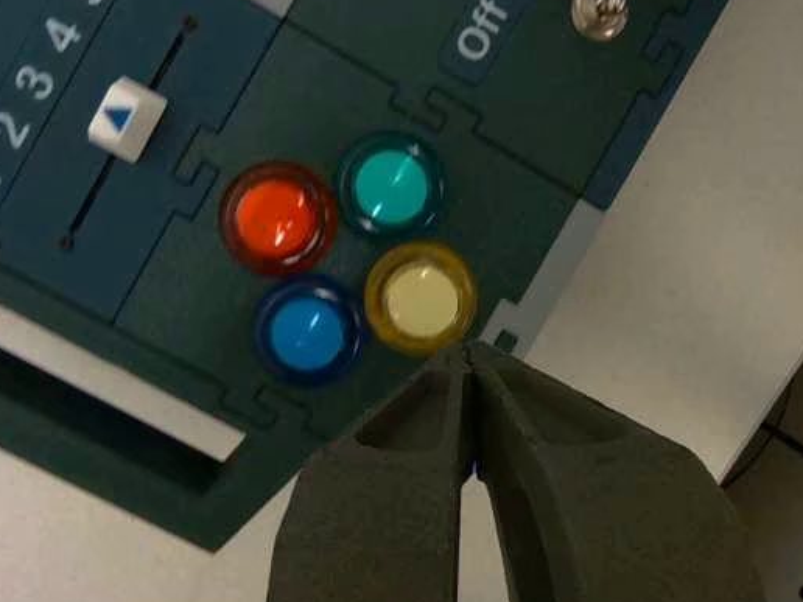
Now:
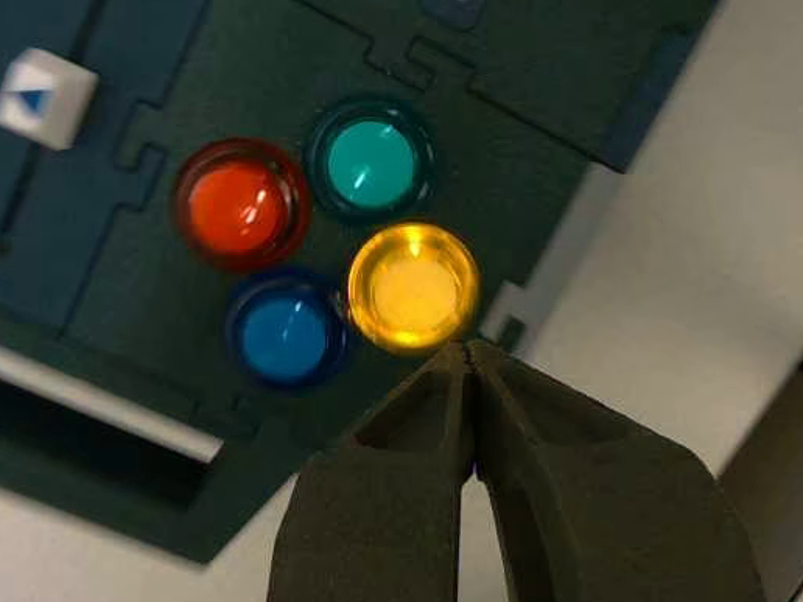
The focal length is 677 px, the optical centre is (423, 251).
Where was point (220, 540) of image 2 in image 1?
[229, 530]
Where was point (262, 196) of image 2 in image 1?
[296, 211]
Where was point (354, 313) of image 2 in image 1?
[368, 317]
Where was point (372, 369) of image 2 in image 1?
[380, 369]
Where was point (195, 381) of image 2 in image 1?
[223, 373]
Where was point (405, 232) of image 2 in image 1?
[416, 249]
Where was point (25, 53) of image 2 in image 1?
[118, 80]
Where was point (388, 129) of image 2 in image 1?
[407, 160]
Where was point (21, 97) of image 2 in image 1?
[108, 115]
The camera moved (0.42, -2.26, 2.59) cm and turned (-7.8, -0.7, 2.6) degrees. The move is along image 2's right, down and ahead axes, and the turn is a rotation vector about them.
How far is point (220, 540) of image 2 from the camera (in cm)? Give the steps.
Same point in image 1: (229, 530)
Lens distortion: small
Corrected for the turn = (229, 530) rotated by (7.8, 0.7, -2.6) degrees = (257, 434)
Disparity in y = 434 - 540 = -106 px
Pixels from centre = 434 - 251 = 183 px
Depth = (focal length * move down - pixels from centre * move ahead) / disparity = (677 * (-2.26) - 183 * 2.59) / (-106) = (-1530.02 - 473.97) / (-106) = -2003.99 / (-106) = 18.9 cm
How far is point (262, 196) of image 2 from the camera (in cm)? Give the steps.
Same point in image 1: (296, 211)
Lens distortion: small
Corrected for the turn = (296, 211) rotated by (7.8, 0.7, -2.6) degrees = (299, 123)
Disparity in y = 123 - 196 = -73 px
Pixels from centre = 123 - 251 = -128 px
Depth = (focal length * move down - pixels from centre * move ahead) / disparity = (677 * (-2.26) - (-128) * 2.59) / (-73) = (-1530.02 - (-331.52)) / (-73) = -1198.5 / (-73) = 16.4 cm
